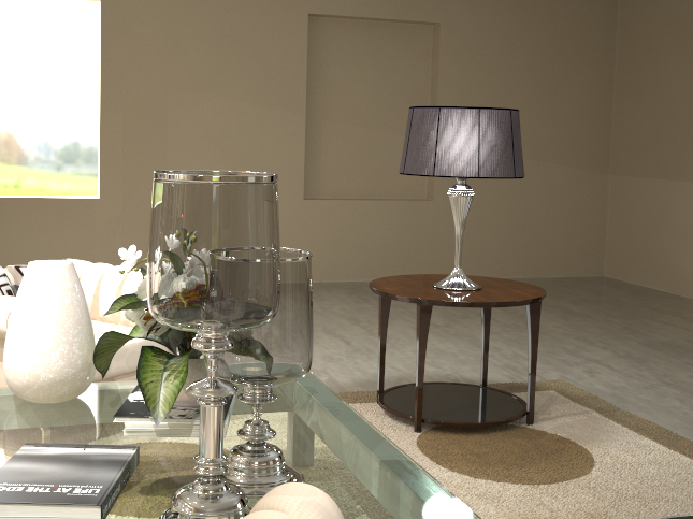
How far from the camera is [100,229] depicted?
6.47 m

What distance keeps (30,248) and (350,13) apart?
2784 mm

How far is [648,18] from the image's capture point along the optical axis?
282 inches

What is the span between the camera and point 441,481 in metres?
2.98

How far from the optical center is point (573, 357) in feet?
15.8

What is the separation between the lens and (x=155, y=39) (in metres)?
6.42

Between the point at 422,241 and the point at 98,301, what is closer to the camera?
the point at 98,301

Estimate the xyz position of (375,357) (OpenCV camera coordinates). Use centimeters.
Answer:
(14, 48, 468)

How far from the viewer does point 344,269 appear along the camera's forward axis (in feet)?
23.2

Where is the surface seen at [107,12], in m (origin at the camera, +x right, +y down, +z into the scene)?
(-1.60, -1.66, 6.30)

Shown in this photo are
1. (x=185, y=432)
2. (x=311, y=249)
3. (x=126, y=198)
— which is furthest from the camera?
(x=311, y=249)

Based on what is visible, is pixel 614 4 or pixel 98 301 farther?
pixel 614 4

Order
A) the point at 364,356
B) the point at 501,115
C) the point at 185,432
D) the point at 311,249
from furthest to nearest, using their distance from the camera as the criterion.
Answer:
the point at 311,249
the point at 364,356
the point at 501,115
the point at 185,432

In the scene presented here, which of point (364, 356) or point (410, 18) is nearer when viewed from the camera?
point (364, 356)

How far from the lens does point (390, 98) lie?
7166mm

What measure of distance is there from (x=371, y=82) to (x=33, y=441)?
3.61 metres

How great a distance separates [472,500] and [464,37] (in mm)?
4940

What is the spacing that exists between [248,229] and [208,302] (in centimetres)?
15

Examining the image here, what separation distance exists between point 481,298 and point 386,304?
480mm

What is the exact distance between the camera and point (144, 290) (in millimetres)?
2436

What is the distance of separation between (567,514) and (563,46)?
5.34m

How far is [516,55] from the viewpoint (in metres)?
7.29

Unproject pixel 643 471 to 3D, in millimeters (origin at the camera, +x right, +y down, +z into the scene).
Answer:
(966, 689, 3142)
